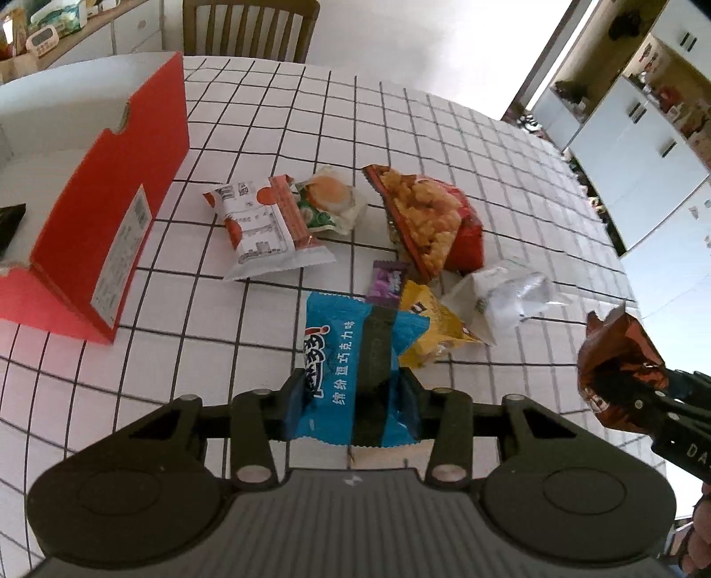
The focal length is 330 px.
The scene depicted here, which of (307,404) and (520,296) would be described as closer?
(307,404)

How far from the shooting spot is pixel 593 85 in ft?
5.78

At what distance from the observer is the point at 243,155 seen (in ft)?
0.91

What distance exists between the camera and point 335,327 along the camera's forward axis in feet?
0.44

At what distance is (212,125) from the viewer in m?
0.29

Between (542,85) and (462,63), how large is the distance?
1924 millimetres

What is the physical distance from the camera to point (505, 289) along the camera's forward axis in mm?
220

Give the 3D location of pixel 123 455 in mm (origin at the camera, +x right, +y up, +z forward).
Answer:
(-52, -36, 56)

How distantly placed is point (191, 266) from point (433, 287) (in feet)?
0.60

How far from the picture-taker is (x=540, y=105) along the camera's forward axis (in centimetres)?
212.2

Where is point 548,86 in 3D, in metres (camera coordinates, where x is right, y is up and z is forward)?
(1.625, 1.740, 1.992)

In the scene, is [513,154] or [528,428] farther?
[513,154]

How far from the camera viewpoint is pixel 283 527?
4.5cm

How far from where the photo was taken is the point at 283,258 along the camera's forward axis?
0.21m

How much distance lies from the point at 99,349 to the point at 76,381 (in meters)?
0.03

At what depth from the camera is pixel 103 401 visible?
0.16m

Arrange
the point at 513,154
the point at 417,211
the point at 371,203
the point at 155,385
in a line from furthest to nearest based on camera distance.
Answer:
the point at 513,154, the point at 371,203, the point at 417,211, the point at 155,385

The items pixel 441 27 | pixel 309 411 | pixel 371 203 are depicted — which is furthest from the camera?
pixel 441 27

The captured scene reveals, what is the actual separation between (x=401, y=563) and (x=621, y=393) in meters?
0.18

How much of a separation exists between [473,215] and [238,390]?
0.20 meters

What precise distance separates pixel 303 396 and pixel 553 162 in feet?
1.79

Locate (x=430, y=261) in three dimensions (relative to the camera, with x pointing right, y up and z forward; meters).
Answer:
(0.051, 0.023, 0.211)
